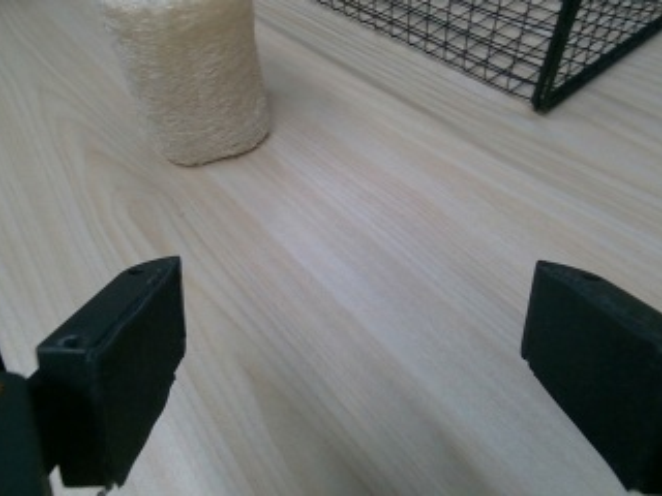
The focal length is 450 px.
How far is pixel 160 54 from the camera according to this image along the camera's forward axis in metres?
0.165

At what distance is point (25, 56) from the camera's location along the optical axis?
0.296 metres

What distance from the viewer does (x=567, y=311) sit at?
0.085m

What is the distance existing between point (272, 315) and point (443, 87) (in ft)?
0.483

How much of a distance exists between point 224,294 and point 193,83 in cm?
8.5

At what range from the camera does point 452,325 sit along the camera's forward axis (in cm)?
15.2

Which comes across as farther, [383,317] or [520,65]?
[520,65]

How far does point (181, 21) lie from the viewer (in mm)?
158

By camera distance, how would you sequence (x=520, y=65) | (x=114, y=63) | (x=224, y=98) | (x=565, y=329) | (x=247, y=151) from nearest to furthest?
1. (x=565, y=329)
2. (x=224, y=98)
3. (x=247, y=151)
4. (x=520, y=65)
5. (x=114, y=63)

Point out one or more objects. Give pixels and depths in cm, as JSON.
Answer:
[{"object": "cylinder", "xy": [189, 73], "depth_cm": 17.3}]

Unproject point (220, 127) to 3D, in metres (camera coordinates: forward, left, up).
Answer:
(0.195, 0.049, 0.053)

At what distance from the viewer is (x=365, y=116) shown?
22.2 cm

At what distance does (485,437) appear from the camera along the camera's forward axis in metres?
0.131

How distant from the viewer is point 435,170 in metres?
0.196

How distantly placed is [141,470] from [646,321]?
13.4 centimetres

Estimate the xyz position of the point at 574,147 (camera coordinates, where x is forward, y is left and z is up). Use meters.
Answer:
(0.195, -0.103, 0.043)

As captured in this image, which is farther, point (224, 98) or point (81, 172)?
point (81, 172)

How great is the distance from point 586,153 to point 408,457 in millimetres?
145
